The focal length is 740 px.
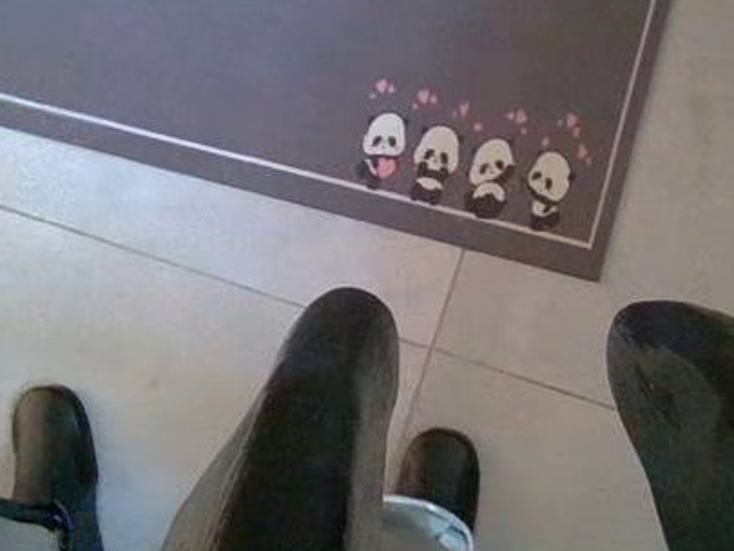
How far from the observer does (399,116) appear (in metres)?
0.659

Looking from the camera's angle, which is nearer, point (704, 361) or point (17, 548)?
point (704, 361)

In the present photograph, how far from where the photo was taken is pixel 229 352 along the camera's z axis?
661mm

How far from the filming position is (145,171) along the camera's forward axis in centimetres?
69.0

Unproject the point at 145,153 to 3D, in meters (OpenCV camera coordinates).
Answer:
(-0.202, -0.112, 0.691)

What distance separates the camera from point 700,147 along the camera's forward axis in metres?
0.621

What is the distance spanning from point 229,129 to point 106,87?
0.125 meters

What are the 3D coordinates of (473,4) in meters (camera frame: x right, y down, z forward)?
(0.097, -0.244, 0.660)

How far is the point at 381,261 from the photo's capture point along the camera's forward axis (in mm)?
650

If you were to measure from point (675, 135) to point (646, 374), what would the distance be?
602 mm

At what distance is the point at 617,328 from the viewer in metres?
0.098

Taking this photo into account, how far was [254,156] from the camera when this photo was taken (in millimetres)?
675

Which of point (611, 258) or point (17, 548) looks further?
point (611, 258)

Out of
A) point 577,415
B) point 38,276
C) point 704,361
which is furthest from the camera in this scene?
point 38,276

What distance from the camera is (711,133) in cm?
62.1

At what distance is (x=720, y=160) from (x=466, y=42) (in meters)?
0.246

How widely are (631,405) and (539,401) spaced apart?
1.790 feet

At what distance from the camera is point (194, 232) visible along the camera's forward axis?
2.220 ft

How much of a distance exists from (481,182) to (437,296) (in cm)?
10.8

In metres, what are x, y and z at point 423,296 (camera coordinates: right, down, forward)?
(0.050, 0.019, 0.642)

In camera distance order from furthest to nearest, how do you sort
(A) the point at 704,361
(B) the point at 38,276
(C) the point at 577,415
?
(B) the point at 38,276
(C) the point at 577,415
(A) the point at 704,361

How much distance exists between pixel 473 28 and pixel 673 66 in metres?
0.180

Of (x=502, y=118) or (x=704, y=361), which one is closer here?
(x=704, y=361)
